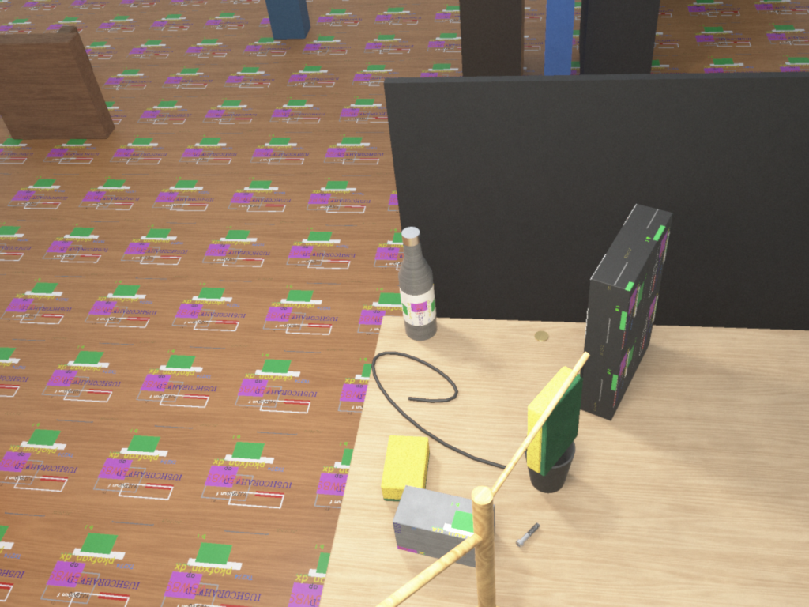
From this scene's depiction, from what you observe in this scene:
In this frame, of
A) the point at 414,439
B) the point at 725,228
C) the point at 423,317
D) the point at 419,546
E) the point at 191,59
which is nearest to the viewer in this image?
the point at 419,546

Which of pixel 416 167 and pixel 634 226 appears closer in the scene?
pixel 634 226

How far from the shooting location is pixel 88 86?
3.30 metres

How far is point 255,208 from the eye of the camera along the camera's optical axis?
9.837 feet

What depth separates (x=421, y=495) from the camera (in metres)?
1.13

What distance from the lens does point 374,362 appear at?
141.9 cm

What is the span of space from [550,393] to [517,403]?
504 mm

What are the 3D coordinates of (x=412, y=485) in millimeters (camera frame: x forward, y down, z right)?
(1188, 273, 12)

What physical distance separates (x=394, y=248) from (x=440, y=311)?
884mm

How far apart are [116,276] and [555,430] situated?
7.468ft

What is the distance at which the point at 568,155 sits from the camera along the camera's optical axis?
1.55 m

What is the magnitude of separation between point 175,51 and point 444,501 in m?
3.52

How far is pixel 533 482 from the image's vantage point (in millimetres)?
1199

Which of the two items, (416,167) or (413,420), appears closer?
(413,420)

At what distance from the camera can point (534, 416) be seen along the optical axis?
32.48 inches

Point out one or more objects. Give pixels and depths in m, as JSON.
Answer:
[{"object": "bottle", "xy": [416, 289], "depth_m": 1.364}]

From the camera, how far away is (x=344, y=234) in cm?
283.6

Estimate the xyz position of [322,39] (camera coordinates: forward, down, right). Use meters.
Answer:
(3.977, -1.327, -0.410)
